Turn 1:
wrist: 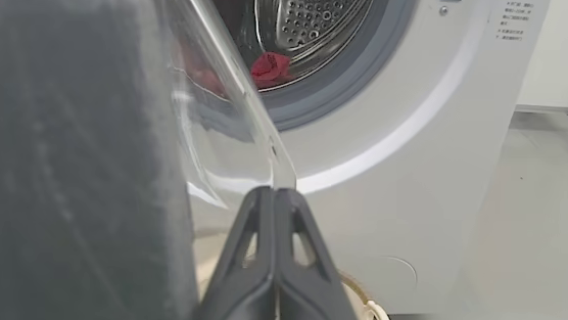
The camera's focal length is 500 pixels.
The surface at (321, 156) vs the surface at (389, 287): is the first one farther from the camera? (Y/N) N
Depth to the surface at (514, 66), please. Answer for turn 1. around 469 millimeters
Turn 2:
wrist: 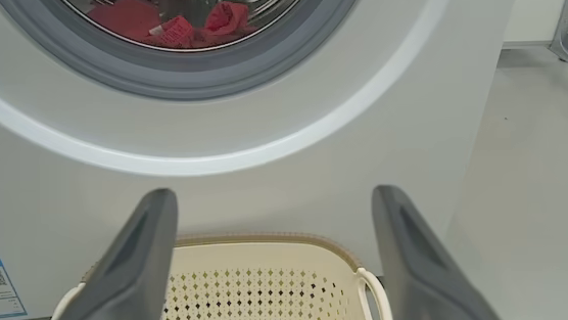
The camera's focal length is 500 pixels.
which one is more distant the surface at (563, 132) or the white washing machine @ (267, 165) the surface at (563, 132)
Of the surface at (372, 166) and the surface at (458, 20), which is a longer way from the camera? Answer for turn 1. the surface at (372, 166)
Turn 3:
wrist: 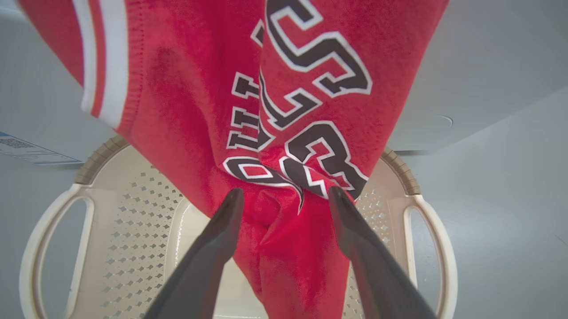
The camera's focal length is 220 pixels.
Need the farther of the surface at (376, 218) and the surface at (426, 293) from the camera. the surface at (426, 293)
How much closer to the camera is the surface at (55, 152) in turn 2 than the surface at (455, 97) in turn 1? 64 millimeters
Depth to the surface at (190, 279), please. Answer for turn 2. around 522 millimeters
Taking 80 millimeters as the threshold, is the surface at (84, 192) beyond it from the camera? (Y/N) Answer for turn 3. Y
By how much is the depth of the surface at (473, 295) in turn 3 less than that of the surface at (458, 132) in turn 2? 175 millimeters
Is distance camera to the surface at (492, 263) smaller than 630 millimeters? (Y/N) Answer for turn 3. Y
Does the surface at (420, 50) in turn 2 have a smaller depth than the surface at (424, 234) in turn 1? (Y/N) Y
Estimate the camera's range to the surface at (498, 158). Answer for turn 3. around 374 millimeters
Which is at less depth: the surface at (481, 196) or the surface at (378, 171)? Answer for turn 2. the surface at (378, 171)
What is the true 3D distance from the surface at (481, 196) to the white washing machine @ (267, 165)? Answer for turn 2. around 503 millimeters
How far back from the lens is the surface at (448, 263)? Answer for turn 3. around 137 millimeters
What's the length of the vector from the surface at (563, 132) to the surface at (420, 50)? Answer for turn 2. around 753 millimeters
